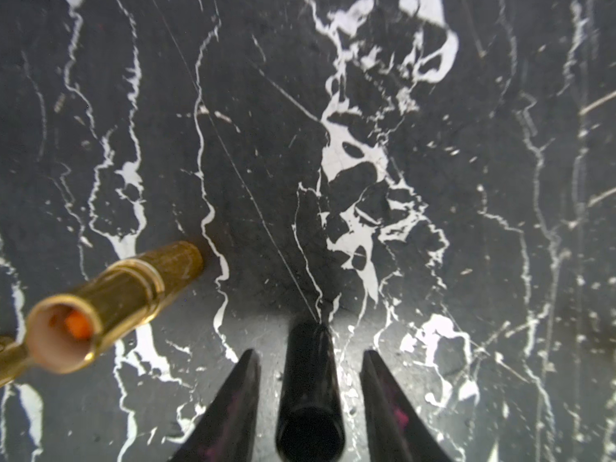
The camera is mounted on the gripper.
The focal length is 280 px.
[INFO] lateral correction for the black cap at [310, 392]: Left by 1 millimeter
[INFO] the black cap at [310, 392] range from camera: 81 millimeters
